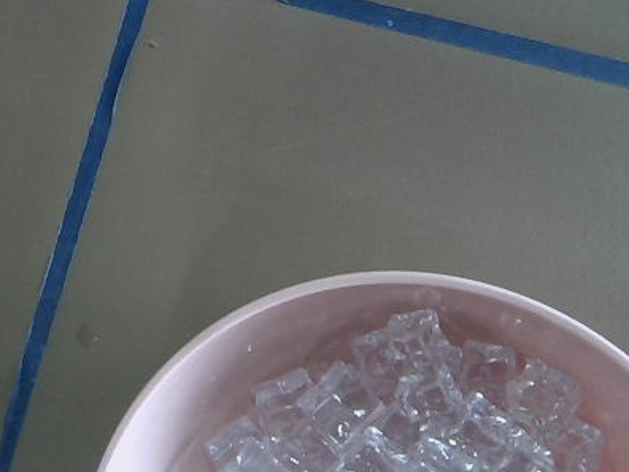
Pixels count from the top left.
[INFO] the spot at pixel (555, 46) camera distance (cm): 31
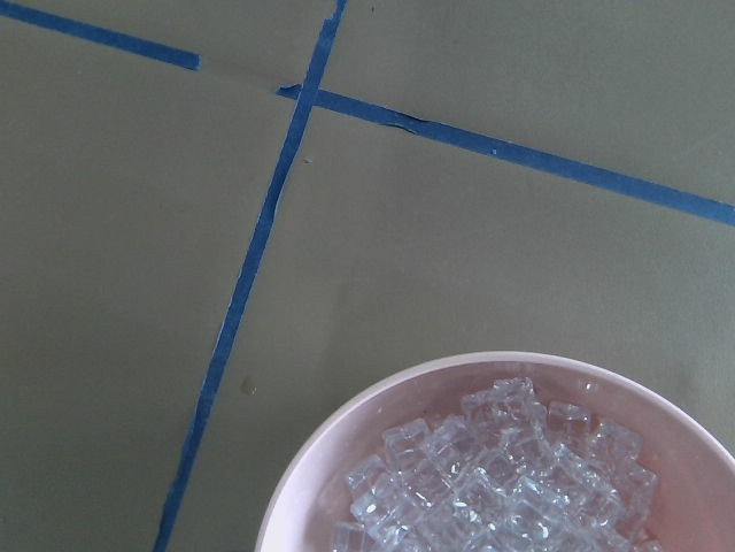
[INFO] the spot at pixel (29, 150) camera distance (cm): 34
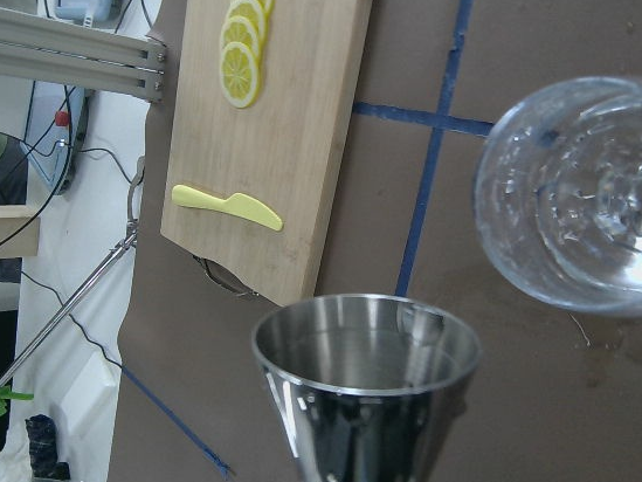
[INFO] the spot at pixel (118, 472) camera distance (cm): 76
